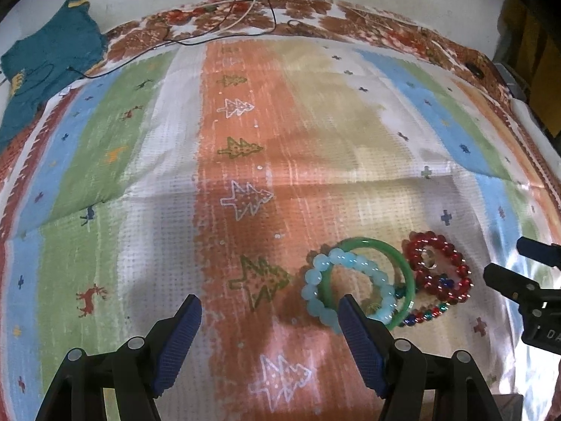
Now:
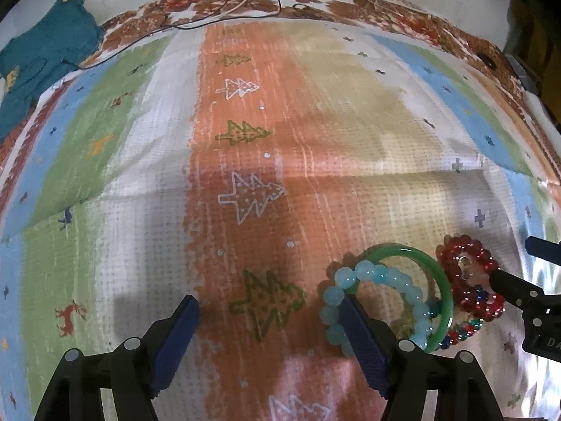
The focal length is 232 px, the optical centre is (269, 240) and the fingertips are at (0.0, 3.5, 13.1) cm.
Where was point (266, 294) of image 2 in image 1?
[258, 274]
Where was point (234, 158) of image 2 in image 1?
[233, 170]
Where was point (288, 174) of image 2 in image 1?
[276, 183]
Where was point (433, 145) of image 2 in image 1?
[403, 155]
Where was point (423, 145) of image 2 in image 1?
[393, 156]
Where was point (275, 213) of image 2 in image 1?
[265, 213]
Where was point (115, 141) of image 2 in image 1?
[130, 152]
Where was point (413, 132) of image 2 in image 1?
[385, 145]
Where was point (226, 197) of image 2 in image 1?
[227, 200]
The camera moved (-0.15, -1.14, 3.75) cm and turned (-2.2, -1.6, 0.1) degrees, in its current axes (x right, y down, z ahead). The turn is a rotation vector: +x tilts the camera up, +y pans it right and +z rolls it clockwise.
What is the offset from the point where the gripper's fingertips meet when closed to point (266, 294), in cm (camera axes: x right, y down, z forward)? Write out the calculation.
In image 1: (258, 274)
Lens distortion: small
Without the rotation = (258, 274) rotated by (2.2, 1.6, -0.1) degrees = (265, 265)
Disparity in y = 265 − 294 = -29 px
Pixels from centre = 265 − 240 = 25 px
Depth = (focal length × move down − pixels from centre × move ahead) ÷ disparity = (232 × (-1.14) − 25 × 3.75) ÷ (-29) = (-264.48 − 93.75) ÷ (-29) = -358.23 ÷ (-29) = 12.4 cm
Right of the camera = (x − centre x) × depth ÷ focal length = (266 − 269) × 12.4 ÷ 232 = -0.2 cm
Down from the camera = (y − centre y) × depth ÷ focal length = (294 − 240) × 12.4 ÷ 232 = 2.9 cm
From the fingertips = (right, down, depth) − fingertips = (-0.2, 2.9, 12.4) − (0.0, 3.5, 13.1) = (-0.2, -0.6, -0.7) cm
Between the fingers? yes
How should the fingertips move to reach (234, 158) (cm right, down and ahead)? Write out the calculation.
In image 1: (233, 170)
Lens distortion: small
Without the rotation = (233, 170) rotated by (2.2, 1.6, -0.1) degrees = (239, 161)
Disparity in x = 239 − 234 = 5 px, too small to triangulate
Estimated depth ≈ 15.3 cm
Right of the camera ≈ -2.5 cm
Down from the camera ≈ -5.7 cm
From the fingertips = (right, down, depth) − fingertips = (-2.5, -5.7, 15.3) − (0.0, 3.5, 13.1) = (-2.5, -9.2, 2.2) cm
Between the fingers? no
